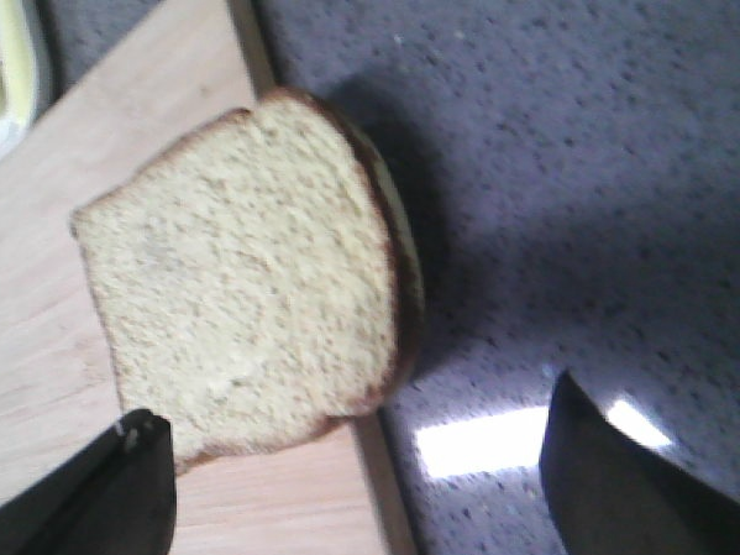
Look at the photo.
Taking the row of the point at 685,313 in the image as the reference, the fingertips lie below it.
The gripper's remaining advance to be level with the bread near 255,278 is 4 in.
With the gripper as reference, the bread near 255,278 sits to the left.
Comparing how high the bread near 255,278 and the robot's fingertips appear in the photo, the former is higher.
